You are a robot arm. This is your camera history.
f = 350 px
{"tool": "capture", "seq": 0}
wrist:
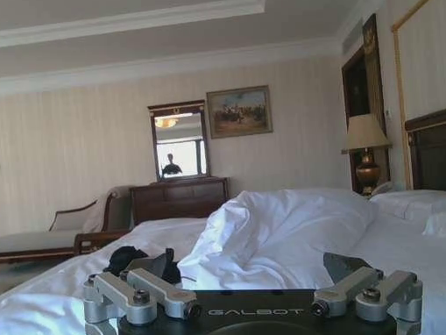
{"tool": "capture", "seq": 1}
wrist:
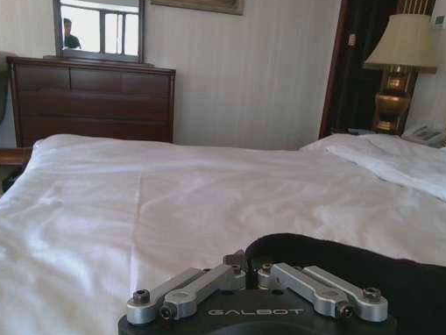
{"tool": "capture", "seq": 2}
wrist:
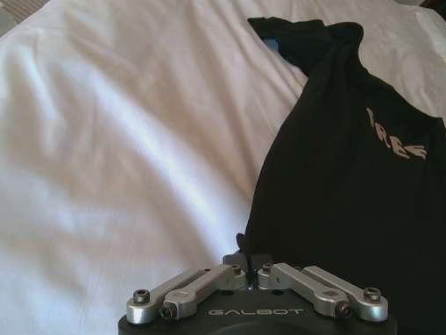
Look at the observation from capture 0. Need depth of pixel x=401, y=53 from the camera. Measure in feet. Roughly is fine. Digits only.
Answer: 9
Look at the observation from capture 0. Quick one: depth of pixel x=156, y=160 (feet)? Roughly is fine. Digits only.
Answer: 15
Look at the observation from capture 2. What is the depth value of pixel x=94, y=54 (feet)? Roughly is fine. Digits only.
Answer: 1
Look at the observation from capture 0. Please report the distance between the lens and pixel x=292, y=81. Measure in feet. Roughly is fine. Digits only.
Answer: 14
